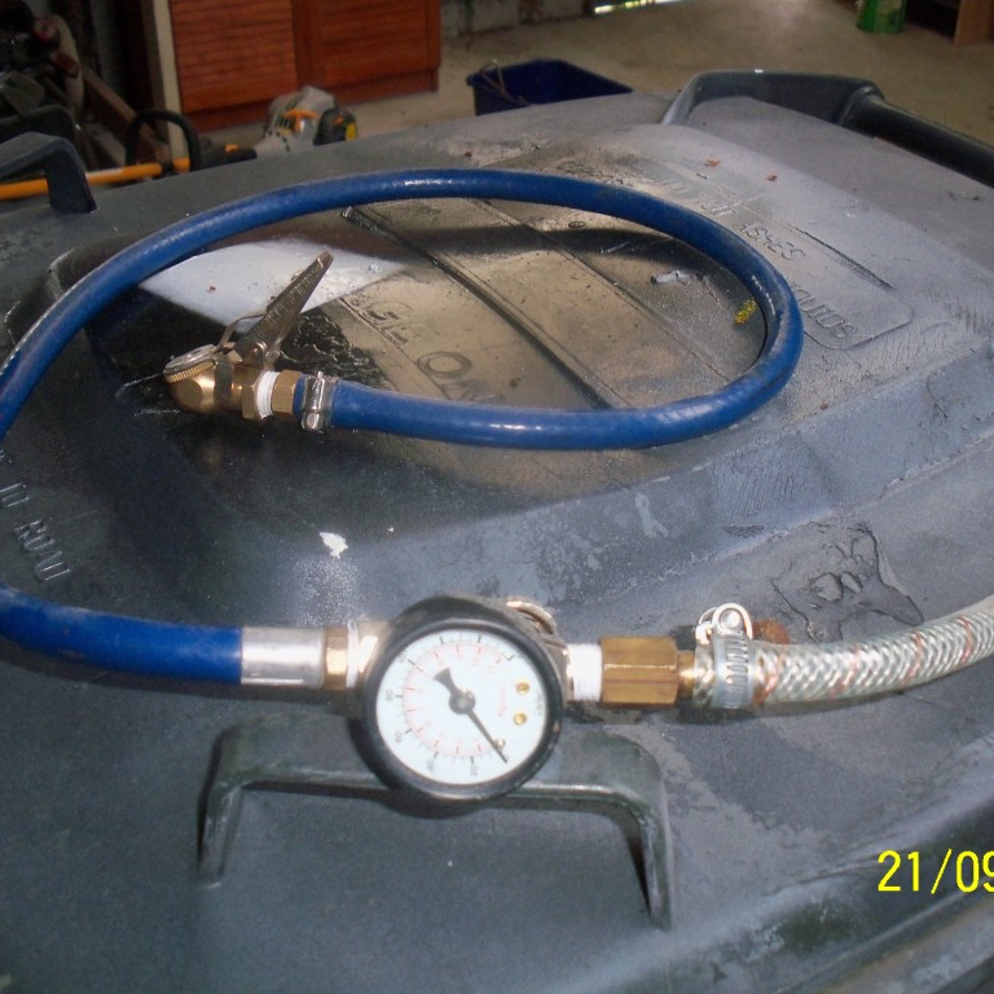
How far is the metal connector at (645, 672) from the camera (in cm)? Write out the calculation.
Edges: (602, 672), (680, 672)
Real span ≈ 1.9 cm
Span in pixels = 680 - 602 = 78 px
Focal length ≈ 1450 px
Distance from the camera = focal length × real span / span in pixels = 1450 × 1.9 / 78 = 35.3 cm
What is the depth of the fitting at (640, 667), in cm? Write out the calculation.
Edges: (602, 672), (680, 671)
Real span ≈ 1.9 cm
Span in pixels = √((680 - 602)² + (672 - 671)²) = 78 px
Distance from the camera = focal length × real span / span in pixels = 1450 × 1.9 / 78 = 35.3 cm
